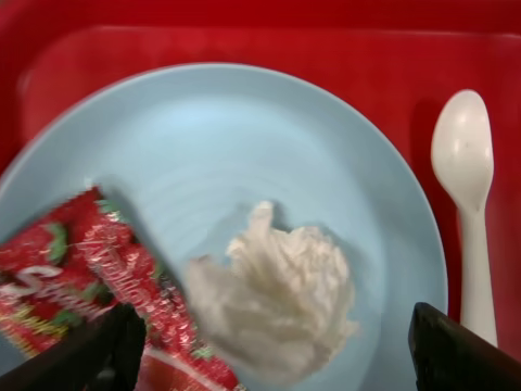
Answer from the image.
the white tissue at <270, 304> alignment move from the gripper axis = 0.2 cm to the left, 3.8 cm down.
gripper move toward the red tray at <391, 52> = 5.7 cm to the right, 6.0 cm up, 11.9 cm forward.
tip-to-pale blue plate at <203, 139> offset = 3.2 cm to the left, 2.7 cm up, 7.8 cm forward.
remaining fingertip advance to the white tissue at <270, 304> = 4.6 cm.
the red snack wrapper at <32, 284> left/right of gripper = Left.
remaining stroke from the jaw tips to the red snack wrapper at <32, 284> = 2.8 cm.
